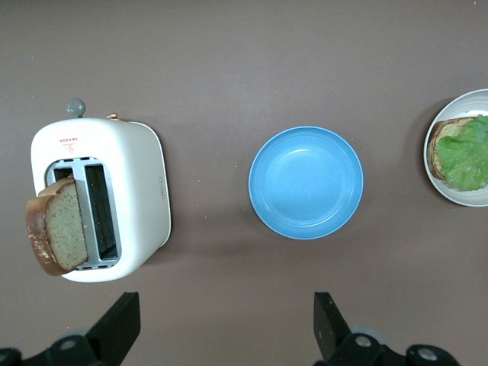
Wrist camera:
Input: the move, not forward, that aims the claw at the toaster located at [114, 198]? Give it in m. A rough figure will do.
Output: 0.16 to the left, 0.03 up
Input: With 0.33m more along my pointing direction, would I still be short of the toaster located at [114, 198]? Answer yes or no.
Output: No.
